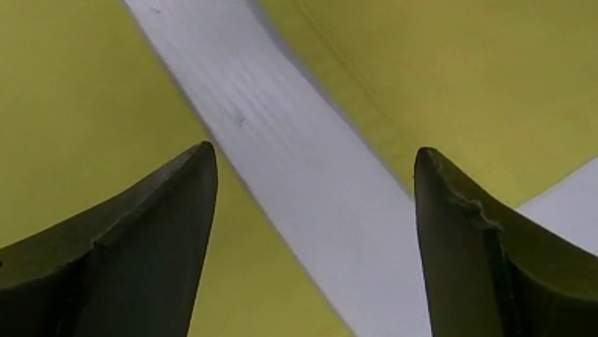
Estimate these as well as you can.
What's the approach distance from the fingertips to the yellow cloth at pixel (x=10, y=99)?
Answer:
approximately 5.3 centimetres
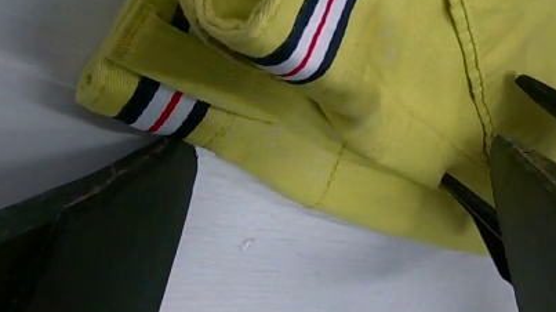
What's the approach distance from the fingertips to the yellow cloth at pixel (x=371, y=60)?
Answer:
approximately 2.2 centimetres
